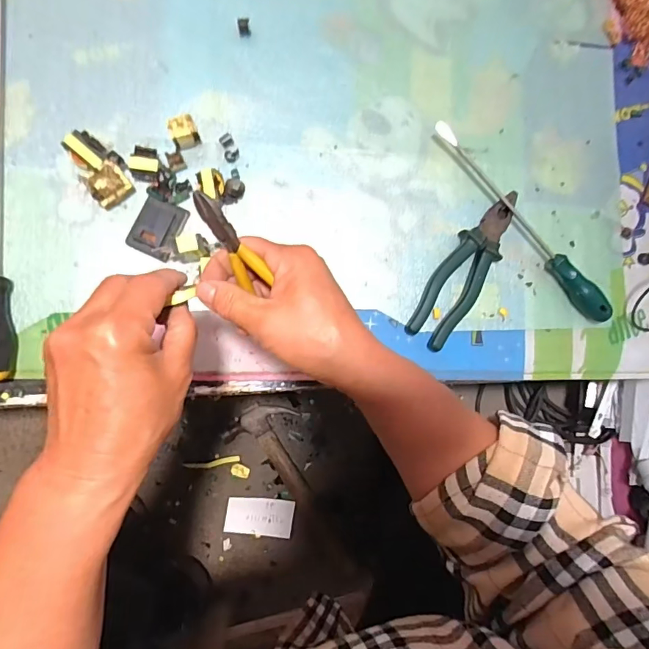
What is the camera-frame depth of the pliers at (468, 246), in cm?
50.4
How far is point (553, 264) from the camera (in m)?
0.50
